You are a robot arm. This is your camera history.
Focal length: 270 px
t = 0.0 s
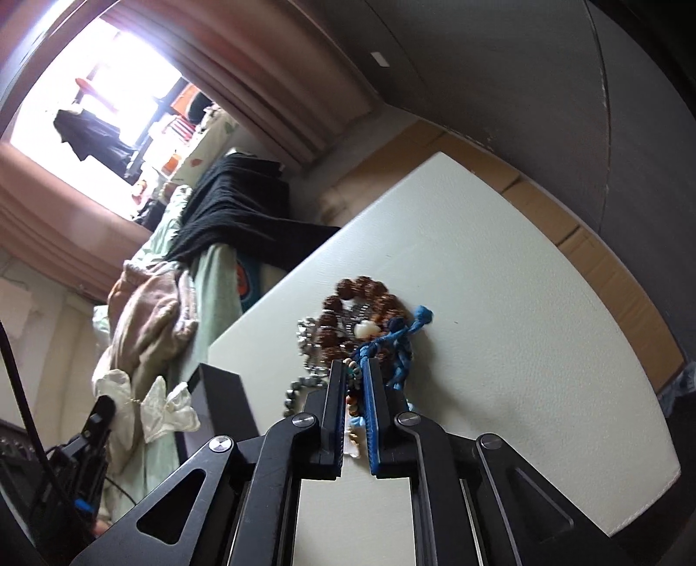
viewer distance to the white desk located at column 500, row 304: 0.154 meters
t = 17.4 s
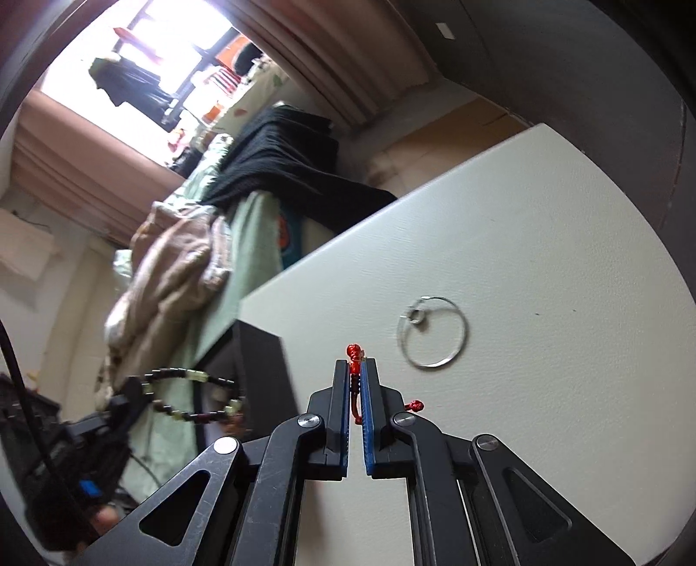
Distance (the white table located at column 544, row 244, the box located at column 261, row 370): 0.245 meters
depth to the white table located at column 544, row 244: 0.144 meters
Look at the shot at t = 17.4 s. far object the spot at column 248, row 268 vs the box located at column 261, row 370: The spot at column 248, row 268
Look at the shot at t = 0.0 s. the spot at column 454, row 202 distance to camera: 0.206 meters
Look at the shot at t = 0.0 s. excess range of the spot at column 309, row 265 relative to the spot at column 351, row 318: 0.080 meters
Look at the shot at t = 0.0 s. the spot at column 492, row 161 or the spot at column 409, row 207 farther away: The spot at column 492, row 161
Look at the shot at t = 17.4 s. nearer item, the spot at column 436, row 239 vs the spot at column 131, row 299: The spot at column 436, row 239
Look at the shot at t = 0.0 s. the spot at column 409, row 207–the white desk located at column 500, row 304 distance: 0.129 meters
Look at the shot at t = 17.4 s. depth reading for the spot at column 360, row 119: 1.212 meters
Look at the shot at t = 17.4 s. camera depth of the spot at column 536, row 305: 0.137 meters
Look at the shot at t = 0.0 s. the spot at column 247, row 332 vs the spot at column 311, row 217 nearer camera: The spot at column 247, row 332
